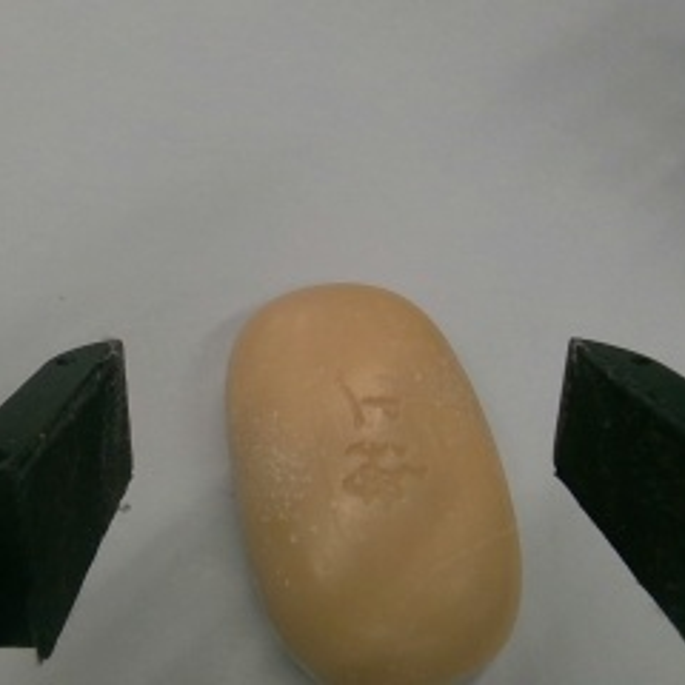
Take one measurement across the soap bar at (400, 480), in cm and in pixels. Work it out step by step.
Real size ≈ 5.7 cm
Edges: (241, 514), (501, 460)
Apparent size = sqrt((501 - 241)^2 + (514 - 460)^2) = 266 px
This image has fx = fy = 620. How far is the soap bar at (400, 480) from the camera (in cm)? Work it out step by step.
Distance from the camera = focal length * real size / apparent size = 620 * 5.7 / 266 = 13.3 cm
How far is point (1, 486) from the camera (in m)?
0.064
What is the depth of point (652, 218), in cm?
20.3
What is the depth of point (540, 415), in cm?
16.2
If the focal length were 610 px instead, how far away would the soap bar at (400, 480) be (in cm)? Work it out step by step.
Distance from the camera = focal length * real size / apparent size = 610 * 5.7 / 266 = 13.1 cm
